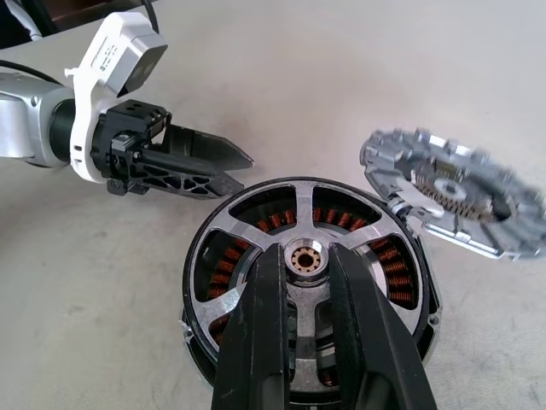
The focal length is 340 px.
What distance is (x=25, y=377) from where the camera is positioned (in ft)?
0.606

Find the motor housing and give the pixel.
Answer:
(409, 317)

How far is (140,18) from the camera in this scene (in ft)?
0.702

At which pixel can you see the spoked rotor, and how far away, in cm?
(307, 282), 9.7 cm

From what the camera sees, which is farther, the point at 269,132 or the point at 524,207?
the point at 269,132

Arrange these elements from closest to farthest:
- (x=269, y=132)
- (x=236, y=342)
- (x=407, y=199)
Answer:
(x=236, y=342) < (x=407, y=199) < (x=269, y=132)

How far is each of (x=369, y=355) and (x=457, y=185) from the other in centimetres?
9.0

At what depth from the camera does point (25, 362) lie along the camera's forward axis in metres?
0.190

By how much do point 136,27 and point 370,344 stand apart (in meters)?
0.222

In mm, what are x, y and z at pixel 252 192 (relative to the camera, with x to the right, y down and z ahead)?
(-6, -4, 117)

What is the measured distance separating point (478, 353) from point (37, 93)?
0.298 m

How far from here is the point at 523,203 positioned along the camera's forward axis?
117 millimetres

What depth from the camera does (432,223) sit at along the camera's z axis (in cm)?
11.7

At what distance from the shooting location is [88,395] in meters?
0.174

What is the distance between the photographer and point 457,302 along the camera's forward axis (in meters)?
0.178

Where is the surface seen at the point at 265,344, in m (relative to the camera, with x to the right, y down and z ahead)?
(-0.001, 0.027, 0.064)

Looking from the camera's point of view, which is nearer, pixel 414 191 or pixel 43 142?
pixel 414 191

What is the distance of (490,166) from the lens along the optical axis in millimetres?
127

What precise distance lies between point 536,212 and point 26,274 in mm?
295
